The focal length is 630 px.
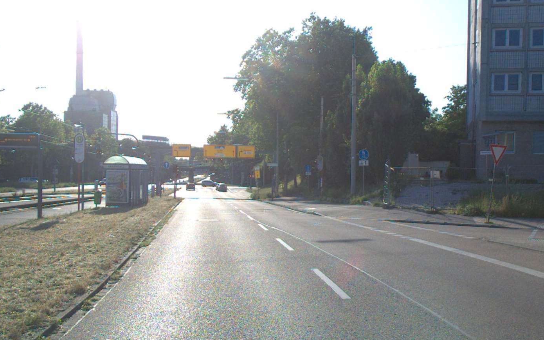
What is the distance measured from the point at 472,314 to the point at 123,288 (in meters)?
4.94

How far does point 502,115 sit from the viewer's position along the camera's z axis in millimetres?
39672

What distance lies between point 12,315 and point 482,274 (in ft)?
22.6

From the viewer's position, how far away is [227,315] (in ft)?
23.8

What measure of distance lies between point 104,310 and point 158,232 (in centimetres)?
1123

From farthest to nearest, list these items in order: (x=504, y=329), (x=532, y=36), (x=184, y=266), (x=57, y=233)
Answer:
(x=532, y=36) > (x=57, y=233) > (x=184, y=266) > (x=504, y=329)

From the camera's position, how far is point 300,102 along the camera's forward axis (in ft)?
261

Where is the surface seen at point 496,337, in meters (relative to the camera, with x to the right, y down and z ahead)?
(2.20, 1.56, 6.09)

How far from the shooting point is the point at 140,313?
7344mm

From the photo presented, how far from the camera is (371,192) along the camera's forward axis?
37417 millimetres

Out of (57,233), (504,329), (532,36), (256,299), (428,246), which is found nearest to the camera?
(504,329)

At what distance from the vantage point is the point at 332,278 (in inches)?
388

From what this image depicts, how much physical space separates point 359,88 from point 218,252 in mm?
38945

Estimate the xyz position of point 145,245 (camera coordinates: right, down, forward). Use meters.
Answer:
(-3.04, 1.74, 15.23)

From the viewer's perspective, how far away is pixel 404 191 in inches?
1501

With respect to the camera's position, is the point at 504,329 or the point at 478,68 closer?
the point at 504,329

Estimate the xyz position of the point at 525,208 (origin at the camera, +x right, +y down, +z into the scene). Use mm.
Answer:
(10247, 1497, 25230)

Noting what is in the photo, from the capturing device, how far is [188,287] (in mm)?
9233

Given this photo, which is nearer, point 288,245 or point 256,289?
point 256,289

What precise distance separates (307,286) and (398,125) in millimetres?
35833

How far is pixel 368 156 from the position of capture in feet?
122

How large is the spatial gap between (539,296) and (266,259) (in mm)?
5643

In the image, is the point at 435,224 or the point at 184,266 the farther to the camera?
the point at 435,224
